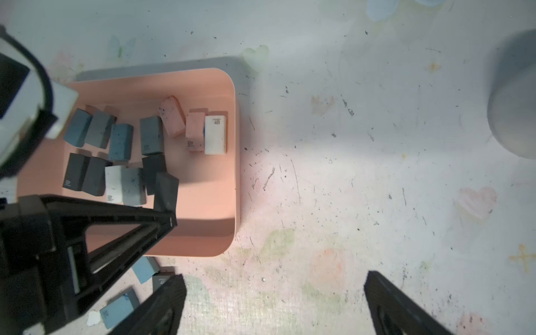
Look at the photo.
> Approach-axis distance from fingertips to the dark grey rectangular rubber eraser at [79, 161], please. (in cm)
16.7 cm
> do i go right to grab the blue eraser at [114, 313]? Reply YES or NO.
NO
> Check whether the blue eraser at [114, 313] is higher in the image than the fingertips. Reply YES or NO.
NO
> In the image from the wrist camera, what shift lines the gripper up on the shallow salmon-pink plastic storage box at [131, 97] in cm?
18.6 cm to the left, 6.0 cm up
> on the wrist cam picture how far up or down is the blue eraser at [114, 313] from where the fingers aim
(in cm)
16.5 cm down
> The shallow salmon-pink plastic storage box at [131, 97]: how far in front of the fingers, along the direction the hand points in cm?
20.1 cm
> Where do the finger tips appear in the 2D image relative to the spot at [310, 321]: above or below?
above
